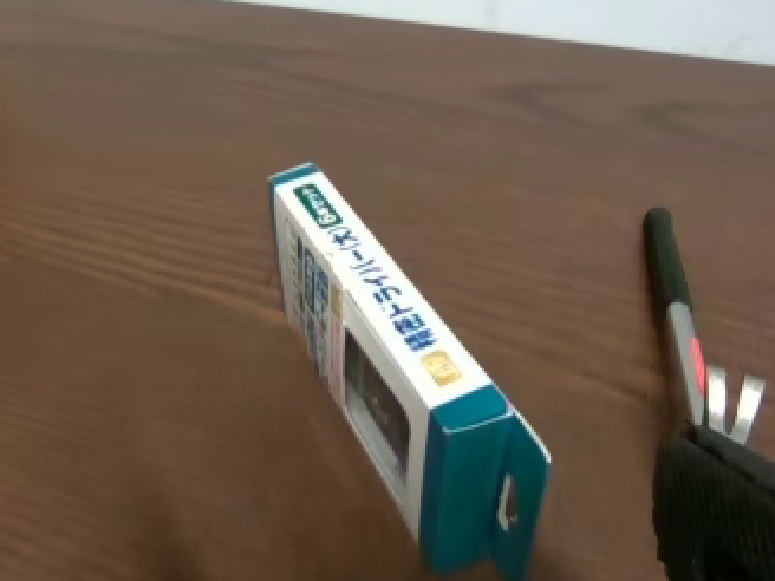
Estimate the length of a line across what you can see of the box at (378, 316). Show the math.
Real size ≈ 15.8 cm
Edge pixels: (294, 167), (523, 572)
Size in the image = √((523 - 294)² + (572 - 167)²) = 465 px
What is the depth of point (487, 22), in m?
0.598
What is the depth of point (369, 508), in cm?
26.9
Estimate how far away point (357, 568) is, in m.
0.251
